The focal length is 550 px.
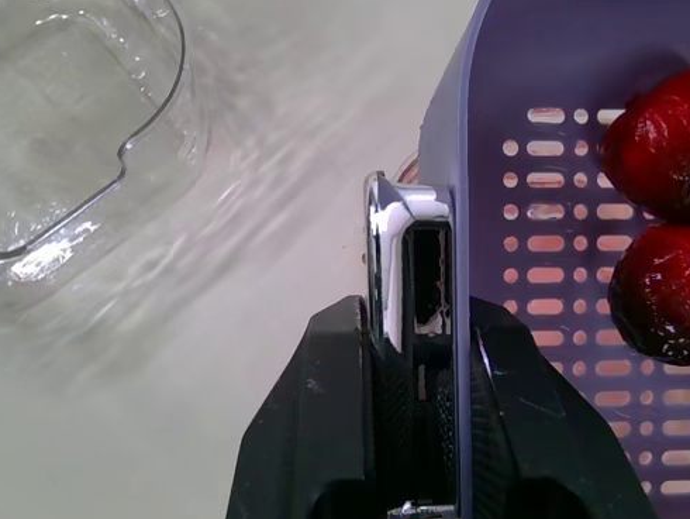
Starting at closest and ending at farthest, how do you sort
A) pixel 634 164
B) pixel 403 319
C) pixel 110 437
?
pixel 403 319 → pixel 634 164 → pixel 110 437

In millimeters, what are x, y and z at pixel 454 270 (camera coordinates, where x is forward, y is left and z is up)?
(72, -14, -1)

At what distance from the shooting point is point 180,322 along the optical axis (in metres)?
0.247

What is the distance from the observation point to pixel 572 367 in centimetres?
13.5

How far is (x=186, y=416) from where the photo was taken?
238 mm

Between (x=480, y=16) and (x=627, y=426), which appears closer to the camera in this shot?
(x=480, y=16)

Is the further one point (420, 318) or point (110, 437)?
point (110, 437)

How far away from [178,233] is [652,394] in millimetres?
202

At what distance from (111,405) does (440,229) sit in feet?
0.692

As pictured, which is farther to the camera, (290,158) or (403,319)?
(290,158)

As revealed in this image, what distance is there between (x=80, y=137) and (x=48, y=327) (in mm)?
91

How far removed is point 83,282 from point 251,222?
0.262ft

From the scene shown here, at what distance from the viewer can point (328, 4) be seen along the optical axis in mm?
286

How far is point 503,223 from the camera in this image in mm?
134

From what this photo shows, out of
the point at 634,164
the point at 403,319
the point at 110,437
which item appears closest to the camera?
the point at 403,319

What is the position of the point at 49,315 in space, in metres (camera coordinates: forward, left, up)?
(0.246, 0.131, -0.025)

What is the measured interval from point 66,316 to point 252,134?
0.119 meters

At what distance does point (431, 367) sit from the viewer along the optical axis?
74mm

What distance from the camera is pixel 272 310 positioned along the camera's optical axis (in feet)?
0.819

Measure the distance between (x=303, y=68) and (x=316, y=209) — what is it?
74mm

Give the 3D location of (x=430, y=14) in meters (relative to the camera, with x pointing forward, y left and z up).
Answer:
(0.287, -0.044, 0.127)

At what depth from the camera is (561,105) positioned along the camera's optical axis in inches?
5.21

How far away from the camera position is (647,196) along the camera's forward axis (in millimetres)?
120
